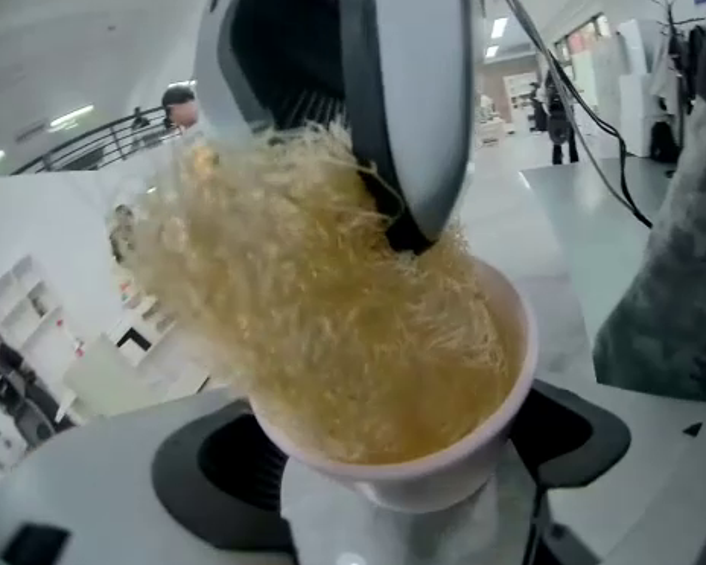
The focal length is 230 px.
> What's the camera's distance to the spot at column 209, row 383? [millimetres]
Around 248 mm.
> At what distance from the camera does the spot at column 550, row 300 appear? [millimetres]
Around 133 mm.
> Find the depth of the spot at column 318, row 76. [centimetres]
Around 7.5 cm.
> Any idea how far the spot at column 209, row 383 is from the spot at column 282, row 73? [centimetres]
Around 29.8 cm.
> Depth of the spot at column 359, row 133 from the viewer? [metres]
Around 0.040 m.
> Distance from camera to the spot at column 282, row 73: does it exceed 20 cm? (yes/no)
No.
